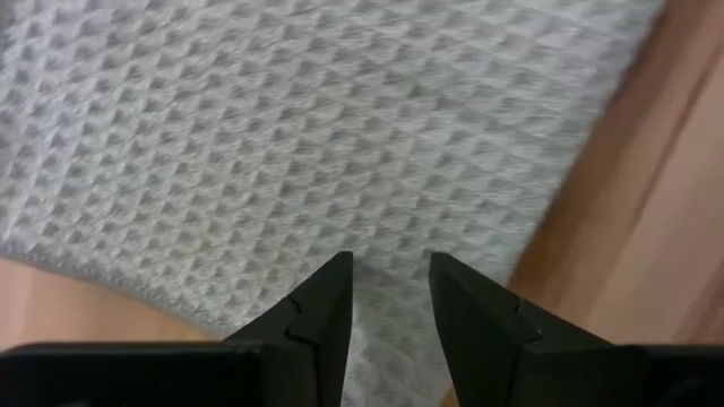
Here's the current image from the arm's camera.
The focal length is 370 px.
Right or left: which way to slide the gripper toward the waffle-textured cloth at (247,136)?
My answer: left.

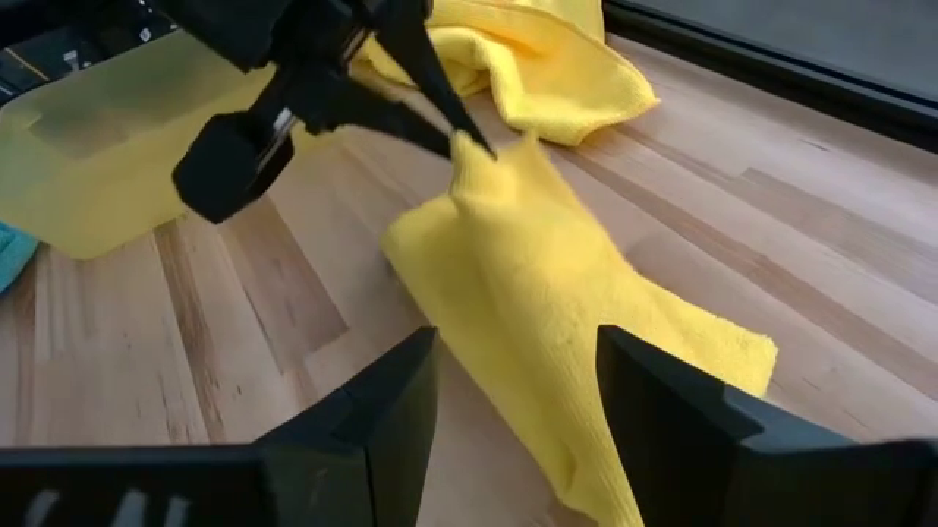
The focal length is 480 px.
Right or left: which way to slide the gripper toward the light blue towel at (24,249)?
My answer: left.

